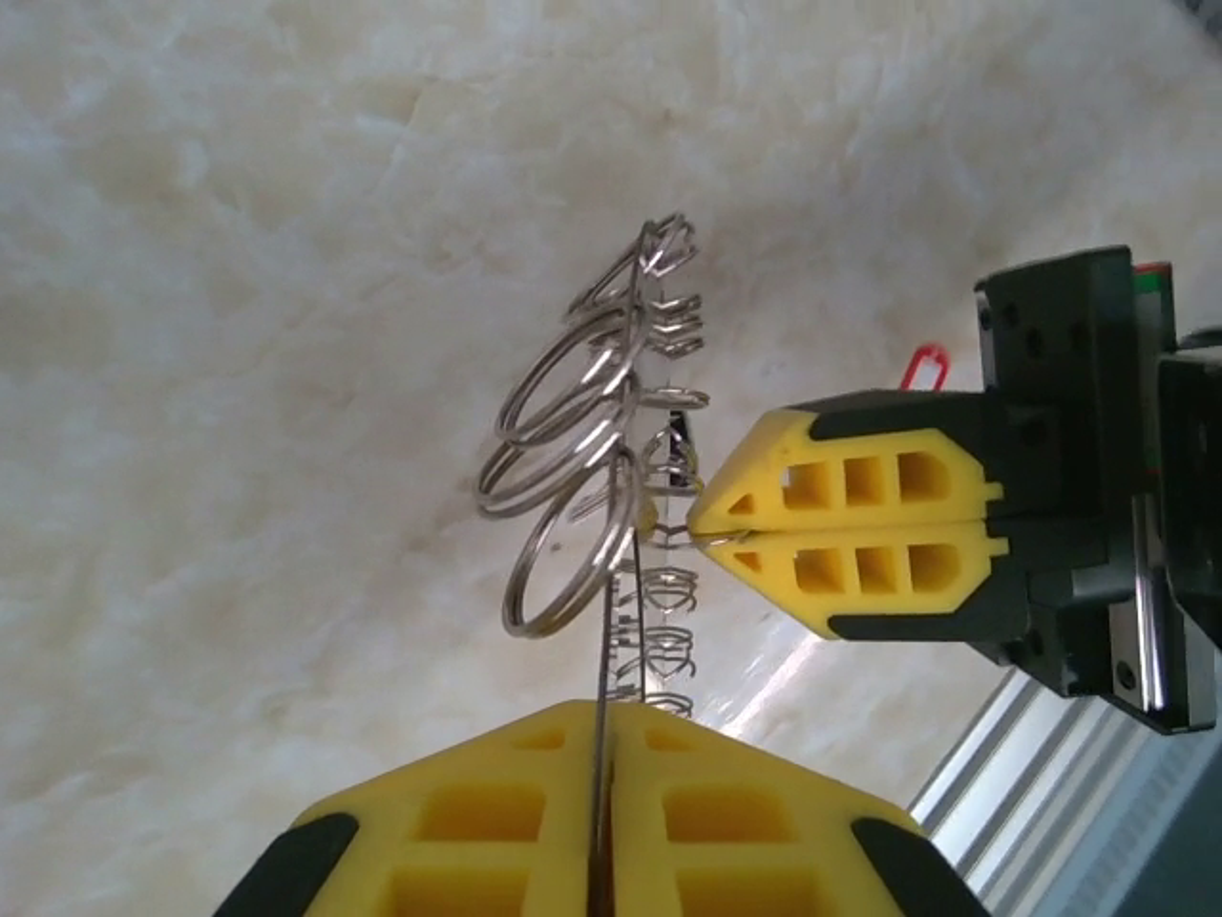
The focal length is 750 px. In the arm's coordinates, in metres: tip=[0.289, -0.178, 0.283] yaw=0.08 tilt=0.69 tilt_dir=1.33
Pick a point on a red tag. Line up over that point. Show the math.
Red tag: pixel (927, 371)
Spot straight below the gripper: (455, 646)
Gap right in the picture ≈ 0.263 m
Gap up in the picture ≈ 0.153 m
Picture right, in the arm's axes = (cos(yaw), sin(yaw)) = (cos(0.08), sin(0.08)) = (0.997, 0.080)
Picture up, in the arm's axes = (-sin(yaw), cos(yaw)) = (-0.080, 0.997)
Move = gap right × picture right + gap up × picture up = 0.263 × (0.997, 0.080) + 0.153 × (-0.080, 0.997) = (0.250, 0.174) m
New position = tip + move = (0.289, -0.178) + (0.250, 0.174) = (0.539, -0.004) m
Length of the move = √(0.250² + 0.174²) = 0.305 m
Lined up already (within 0.02 m)? 0.305 ≥ 0.02, so no
